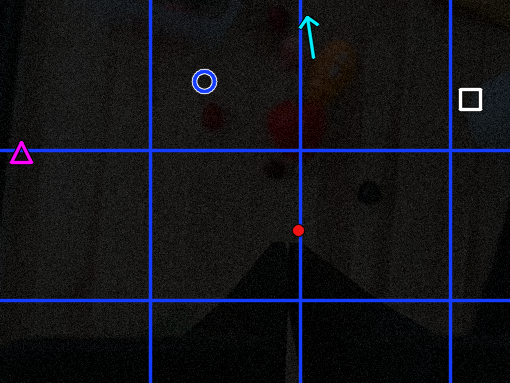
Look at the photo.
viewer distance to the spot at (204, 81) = 15.7 inches
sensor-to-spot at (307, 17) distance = 16.2 inches
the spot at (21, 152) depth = 15.0 inches
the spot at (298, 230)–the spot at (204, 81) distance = 7.3 inches
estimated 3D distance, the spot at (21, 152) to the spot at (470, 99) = 19.2 inches
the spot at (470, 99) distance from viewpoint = 16.6 inches
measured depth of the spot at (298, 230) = 15.8 inches
